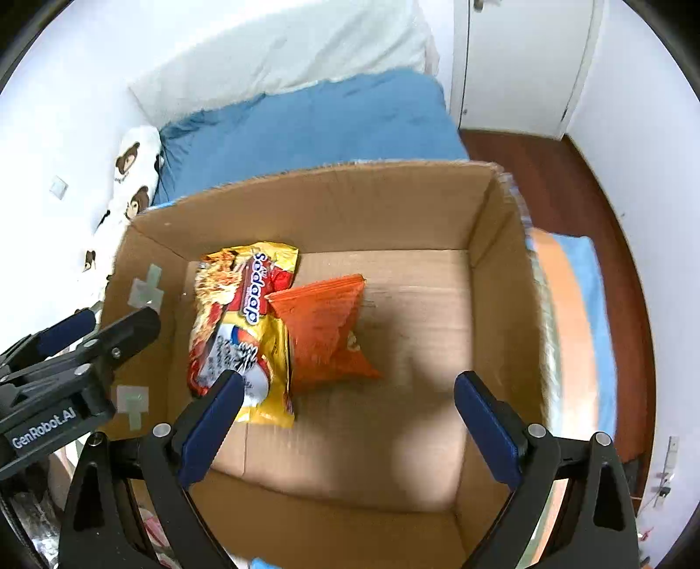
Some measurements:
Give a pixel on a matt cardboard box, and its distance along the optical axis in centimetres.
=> x=393, y=206, 17.7 centimeters
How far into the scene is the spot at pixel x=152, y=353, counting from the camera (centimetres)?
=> 23.4 centimeters
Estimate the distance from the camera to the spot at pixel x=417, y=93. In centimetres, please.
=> 79.4 centimeters
